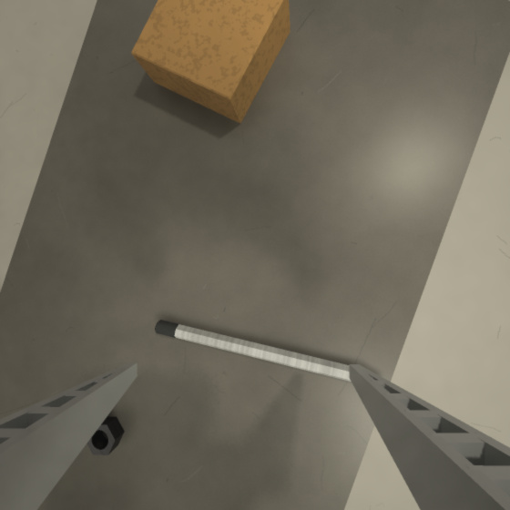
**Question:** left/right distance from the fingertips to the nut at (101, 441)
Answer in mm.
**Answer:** 100 millimeters to the left.

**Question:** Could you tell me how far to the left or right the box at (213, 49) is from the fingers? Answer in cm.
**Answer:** 1.9 centimeters to the left.

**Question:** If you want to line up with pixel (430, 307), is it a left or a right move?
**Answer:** Right.

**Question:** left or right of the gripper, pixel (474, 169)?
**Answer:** Right.

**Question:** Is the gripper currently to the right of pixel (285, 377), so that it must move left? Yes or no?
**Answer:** No.

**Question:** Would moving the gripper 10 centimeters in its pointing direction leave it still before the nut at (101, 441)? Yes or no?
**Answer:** No.

